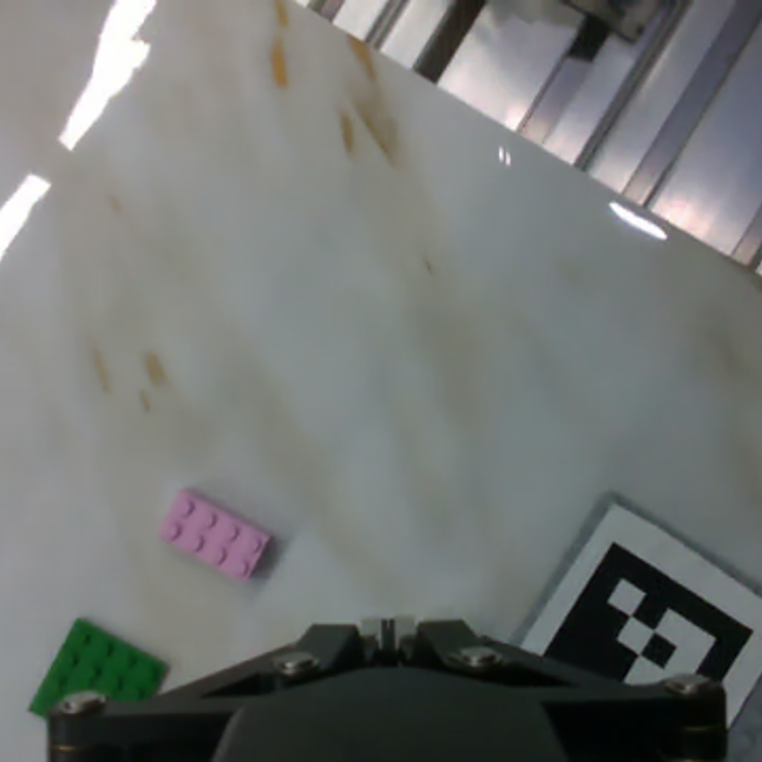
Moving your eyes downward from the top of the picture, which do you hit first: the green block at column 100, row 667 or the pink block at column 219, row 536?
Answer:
the pink block
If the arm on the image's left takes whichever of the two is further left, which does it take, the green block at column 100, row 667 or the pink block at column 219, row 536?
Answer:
the green block
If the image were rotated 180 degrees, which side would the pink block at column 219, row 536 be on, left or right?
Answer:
right
